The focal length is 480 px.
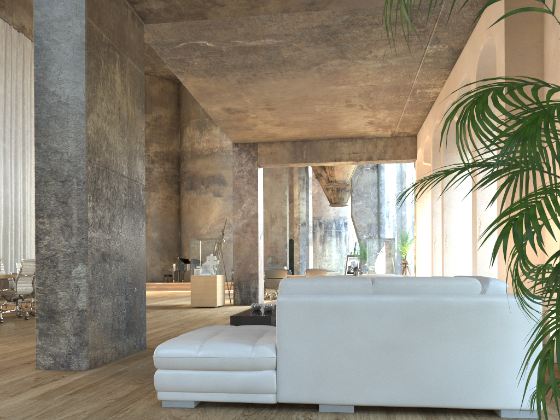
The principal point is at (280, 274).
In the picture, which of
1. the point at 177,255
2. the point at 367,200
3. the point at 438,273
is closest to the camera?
the point at 438,273

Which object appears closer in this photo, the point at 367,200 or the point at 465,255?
the point at 465,255

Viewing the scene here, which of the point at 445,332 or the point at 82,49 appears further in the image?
the point at 82,49

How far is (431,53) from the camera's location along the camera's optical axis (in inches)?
268

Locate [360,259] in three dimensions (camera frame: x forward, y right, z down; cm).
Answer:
(1850, 308, -60)

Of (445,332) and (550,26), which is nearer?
(445,332)

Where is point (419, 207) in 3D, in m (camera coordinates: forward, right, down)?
(10.94, 3.17, -1.54)

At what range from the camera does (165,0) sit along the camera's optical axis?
441 centimetres

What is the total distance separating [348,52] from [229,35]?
66.5 inches

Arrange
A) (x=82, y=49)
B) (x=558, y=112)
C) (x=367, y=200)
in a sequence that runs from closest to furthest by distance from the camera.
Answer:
(x=558, y=112)
(x=82, y=49)
(x=367, y=200)

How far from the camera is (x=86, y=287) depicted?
3.74 meters

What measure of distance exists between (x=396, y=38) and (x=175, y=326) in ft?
16.2

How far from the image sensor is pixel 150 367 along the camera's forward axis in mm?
3823

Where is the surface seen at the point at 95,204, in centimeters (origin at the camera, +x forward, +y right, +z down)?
(387, -148, -57)

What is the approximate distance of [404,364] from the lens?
2.49m

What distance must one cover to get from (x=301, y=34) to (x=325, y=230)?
1842 cm

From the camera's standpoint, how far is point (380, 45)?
6545 mm

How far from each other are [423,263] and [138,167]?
7819mm

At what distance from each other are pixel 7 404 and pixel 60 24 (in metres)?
2.89

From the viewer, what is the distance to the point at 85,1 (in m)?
3.74

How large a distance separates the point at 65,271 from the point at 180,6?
2713mm

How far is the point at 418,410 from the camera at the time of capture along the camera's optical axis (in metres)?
2.59

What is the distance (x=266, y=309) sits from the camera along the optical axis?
4752 mm
